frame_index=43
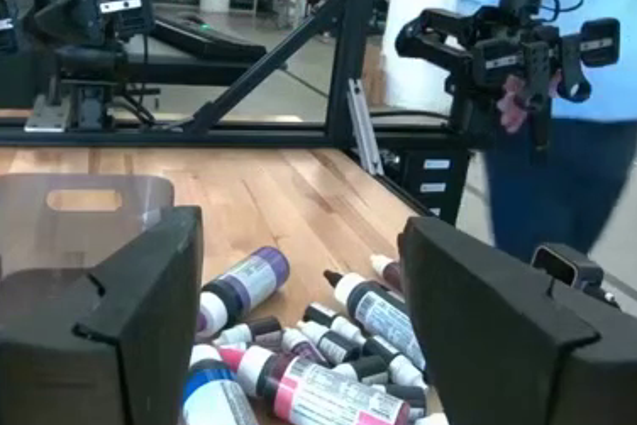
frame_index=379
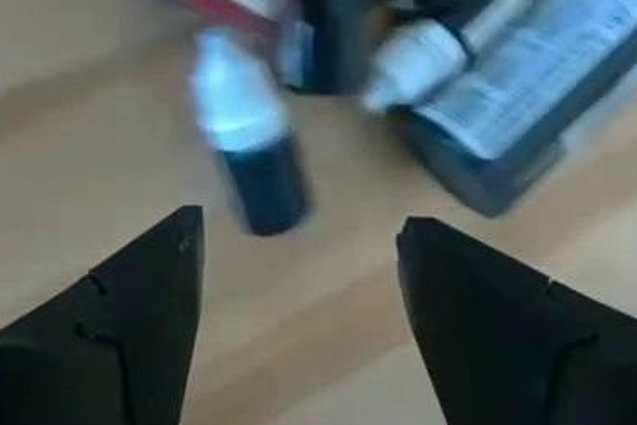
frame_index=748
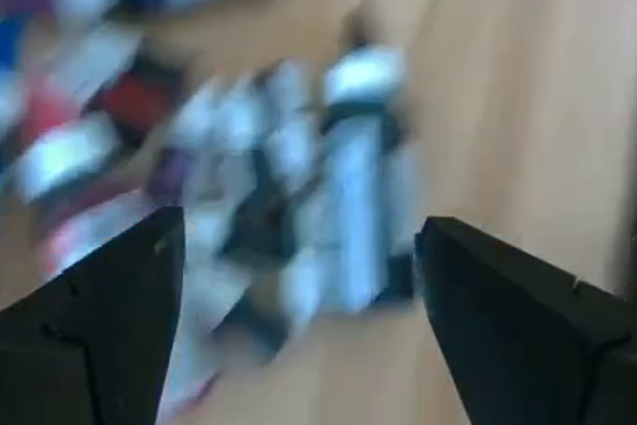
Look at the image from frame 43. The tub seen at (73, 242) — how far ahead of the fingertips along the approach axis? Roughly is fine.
roughly 0.27 m
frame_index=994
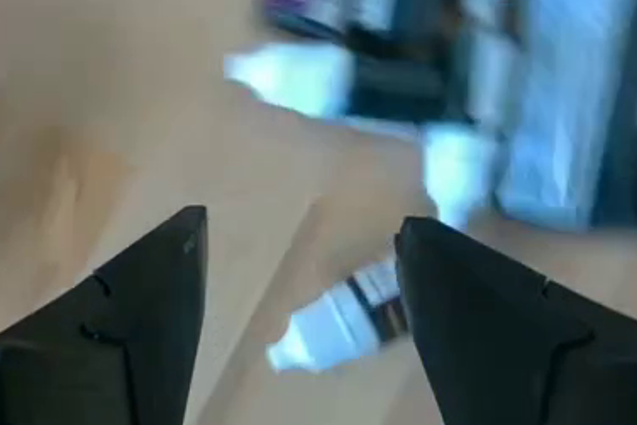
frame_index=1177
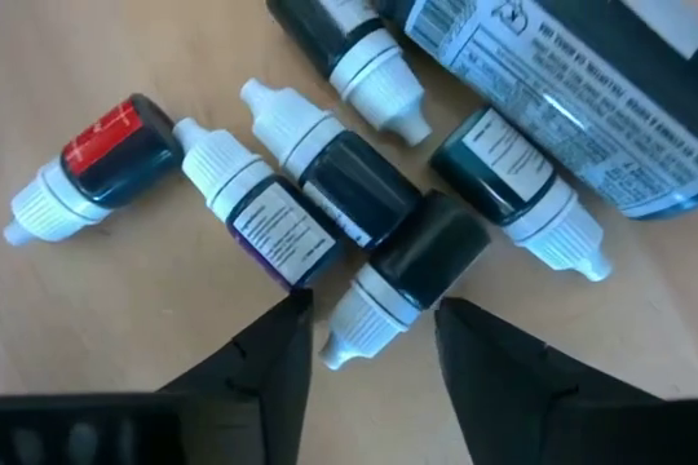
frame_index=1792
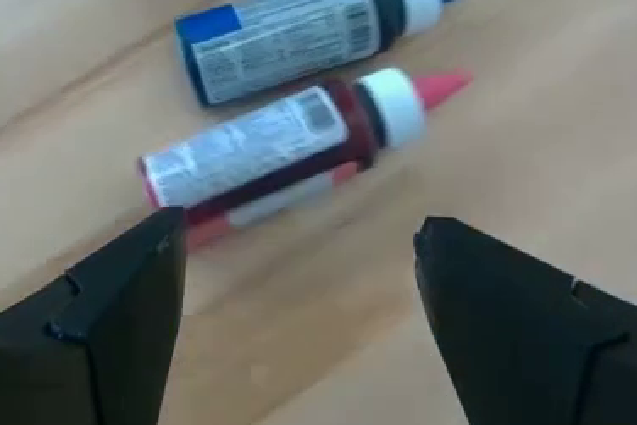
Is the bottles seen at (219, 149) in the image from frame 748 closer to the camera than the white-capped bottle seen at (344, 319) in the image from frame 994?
nope
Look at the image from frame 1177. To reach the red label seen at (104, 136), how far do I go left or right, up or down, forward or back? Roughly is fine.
left 0.06 m, up 0.04 m, forward 0.00 m
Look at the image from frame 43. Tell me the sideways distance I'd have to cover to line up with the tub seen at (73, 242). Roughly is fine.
left 0.15 m
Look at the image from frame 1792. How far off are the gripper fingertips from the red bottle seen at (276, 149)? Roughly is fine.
roughly 0.07 m
